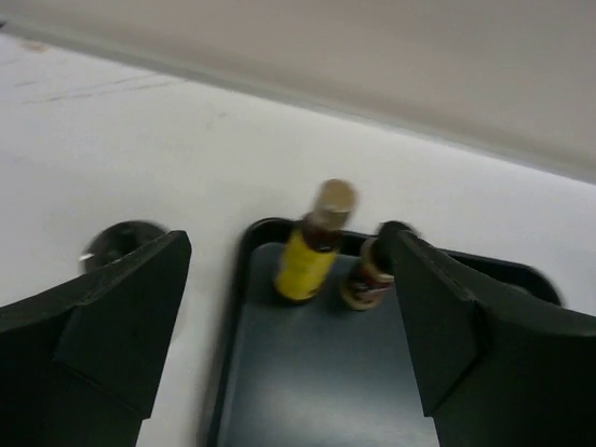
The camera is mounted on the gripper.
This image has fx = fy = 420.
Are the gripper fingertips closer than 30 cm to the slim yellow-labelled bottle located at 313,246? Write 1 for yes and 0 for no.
1
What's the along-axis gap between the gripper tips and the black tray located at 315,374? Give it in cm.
about 2.9 cm
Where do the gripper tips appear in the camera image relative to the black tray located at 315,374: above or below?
above
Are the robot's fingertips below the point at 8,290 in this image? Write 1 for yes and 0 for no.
0
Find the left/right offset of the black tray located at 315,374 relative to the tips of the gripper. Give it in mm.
17 mm to the right
